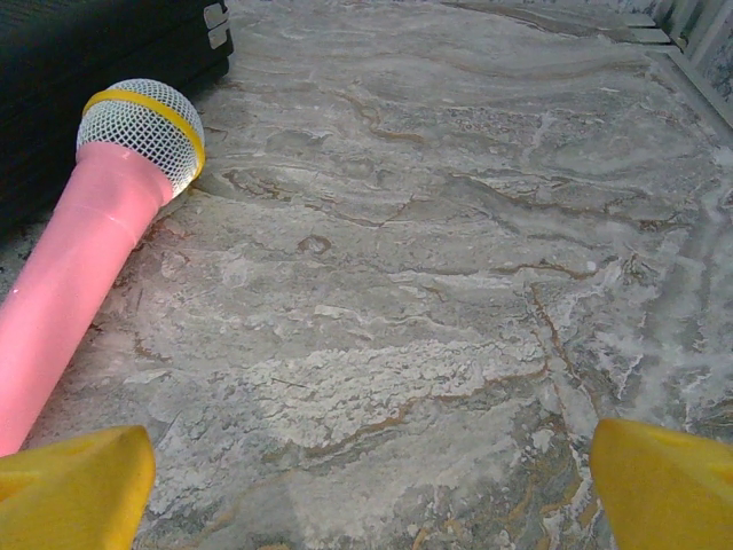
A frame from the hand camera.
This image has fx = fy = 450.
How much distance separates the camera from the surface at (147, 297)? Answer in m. 0.184
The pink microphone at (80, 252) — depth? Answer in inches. 6.2
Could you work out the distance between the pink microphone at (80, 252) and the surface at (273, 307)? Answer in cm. 7.2
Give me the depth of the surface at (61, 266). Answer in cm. 15.4
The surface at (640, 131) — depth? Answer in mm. 263
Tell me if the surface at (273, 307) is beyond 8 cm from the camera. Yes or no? Yes
